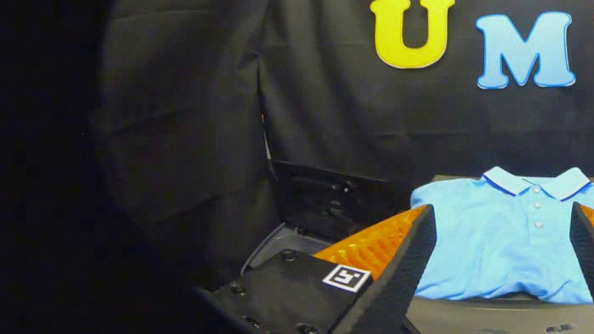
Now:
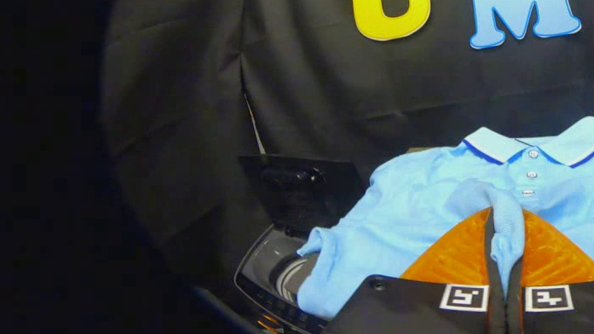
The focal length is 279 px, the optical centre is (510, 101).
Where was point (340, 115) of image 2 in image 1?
[348, 129]
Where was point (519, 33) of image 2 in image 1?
[521, 80]
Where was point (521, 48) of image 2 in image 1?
[520, 92]
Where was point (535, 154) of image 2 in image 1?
[537, 190]
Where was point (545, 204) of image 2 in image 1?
[547, 229]
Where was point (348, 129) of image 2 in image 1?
[354, 143]
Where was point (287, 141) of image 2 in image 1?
[295, 145]
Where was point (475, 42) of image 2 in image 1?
[481, 82]
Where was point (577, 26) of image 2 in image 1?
[571, 80]
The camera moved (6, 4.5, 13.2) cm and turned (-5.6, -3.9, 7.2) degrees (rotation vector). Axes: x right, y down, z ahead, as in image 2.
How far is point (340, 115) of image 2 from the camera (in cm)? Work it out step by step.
In image 1: (348, 129)
Lens distortion: too large to triangulate
Estimated depth ≈ 84.0 cm
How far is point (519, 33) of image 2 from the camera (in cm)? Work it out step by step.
In image 1: (521, 80)
Lens distortion: too large to triangulate
Estimated depth ≈ 85.8 cm
